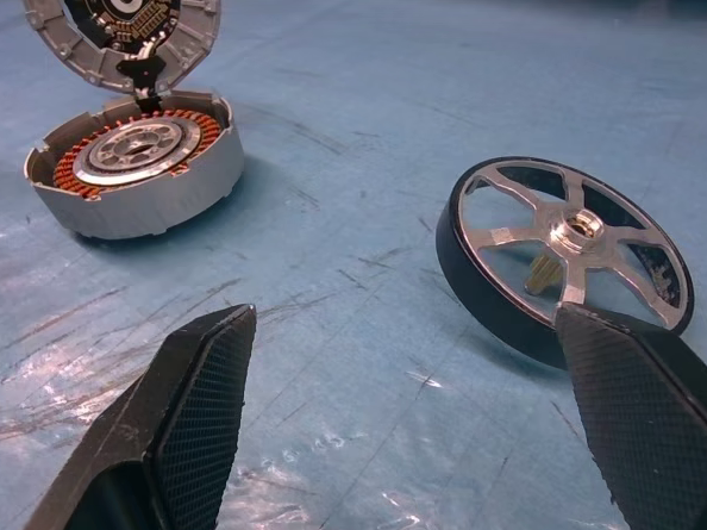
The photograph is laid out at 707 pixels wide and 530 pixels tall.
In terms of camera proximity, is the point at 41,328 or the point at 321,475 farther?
the point at 41,328

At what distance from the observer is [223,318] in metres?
0.088

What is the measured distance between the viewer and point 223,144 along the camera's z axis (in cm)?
21.7

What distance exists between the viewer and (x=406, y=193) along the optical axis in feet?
0.753

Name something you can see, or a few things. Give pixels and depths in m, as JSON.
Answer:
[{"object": "rotor", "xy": [567, 256], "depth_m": 0.152}]

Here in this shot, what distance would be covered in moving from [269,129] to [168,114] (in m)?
0.058

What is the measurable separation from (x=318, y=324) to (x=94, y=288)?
0.331 feet

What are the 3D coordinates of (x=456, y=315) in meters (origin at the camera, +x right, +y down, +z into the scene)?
(0.038, 0.019, 0.176)

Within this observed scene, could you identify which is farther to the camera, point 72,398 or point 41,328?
point 41,328

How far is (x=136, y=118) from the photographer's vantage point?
0.842 feet

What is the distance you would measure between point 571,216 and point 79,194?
19.0 cm

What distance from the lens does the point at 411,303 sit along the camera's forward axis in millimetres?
181

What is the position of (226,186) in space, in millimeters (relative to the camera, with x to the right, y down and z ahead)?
(-60, -37, 224)

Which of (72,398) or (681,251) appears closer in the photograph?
(72,398)

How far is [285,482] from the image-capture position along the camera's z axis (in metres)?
0.137

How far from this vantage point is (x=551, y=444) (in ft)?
0.458

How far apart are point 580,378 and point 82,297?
190 mm

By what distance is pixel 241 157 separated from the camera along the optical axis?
0.235 metres
